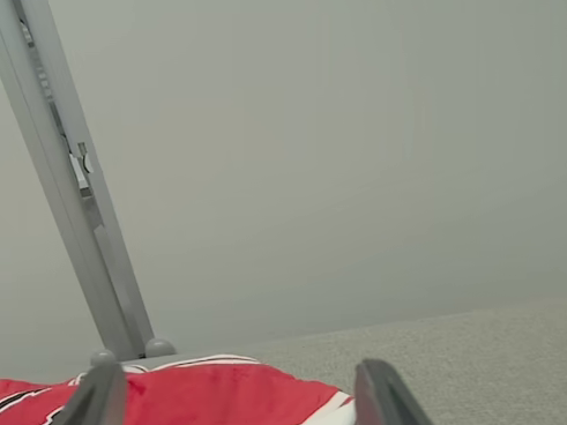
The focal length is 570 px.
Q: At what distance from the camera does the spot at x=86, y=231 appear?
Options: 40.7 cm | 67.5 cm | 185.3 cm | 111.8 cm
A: 67.5 cm
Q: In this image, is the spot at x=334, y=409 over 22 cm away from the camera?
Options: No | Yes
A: Yes
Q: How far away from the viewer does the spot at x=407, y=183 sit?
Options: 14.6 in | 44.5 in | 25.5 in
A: 25.5 in
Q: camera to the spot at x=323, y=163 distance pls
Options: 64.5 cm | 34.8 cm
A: 64.5 cm
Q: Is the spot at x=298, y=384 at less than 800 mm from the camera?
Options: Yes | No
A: Yes
